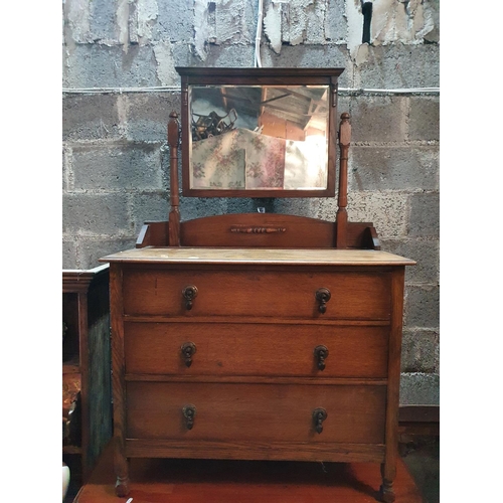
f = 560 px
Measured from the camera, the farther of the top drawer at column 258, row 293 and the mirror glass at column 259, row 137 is the mirror glass.
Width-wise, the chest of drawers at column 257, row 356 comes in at 0.8 metres.
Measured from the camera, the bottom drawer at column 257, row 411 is 1.7 metres away.
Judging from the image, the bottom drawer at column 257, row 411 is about 0.8 metres long.
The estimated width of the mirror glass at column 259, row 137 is 0.5 metres.
